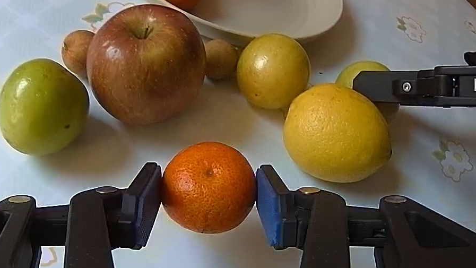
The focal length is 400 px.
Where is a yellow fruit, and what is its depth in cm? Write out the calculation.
Pixel: (272, 70)
Edge pixels: (246, 99), (299, 43)
Size in the image = √((299 - 246)² + (99 - 43)²) = 77 px
Real size ≈ 4.7 cm
Depth = focal length · real size / size in the image = 400 · 4.7 / 77 = 24.4 cm
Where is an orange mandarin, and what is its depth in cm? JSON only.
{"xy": [208, 187], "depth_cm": 13.9}
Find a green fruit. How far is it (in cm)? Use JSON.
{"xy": [41, 107], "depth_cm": 16.9}
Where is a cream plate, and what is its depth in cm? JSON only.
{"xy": [299, 17], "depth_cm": 33.4}
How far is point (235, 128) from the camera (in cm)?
24.0
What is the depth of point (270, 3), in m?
0.34
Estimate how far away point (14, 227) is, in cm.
7.8
